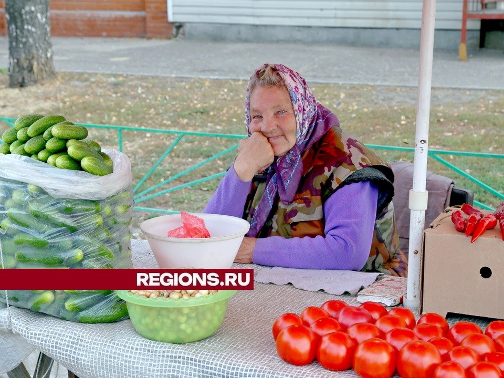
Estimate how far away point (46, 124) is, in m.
1.83
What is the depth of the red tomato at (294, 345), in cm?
151.6
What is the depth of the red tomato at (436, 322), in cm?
161.0
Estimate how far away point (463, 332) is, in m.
1.54
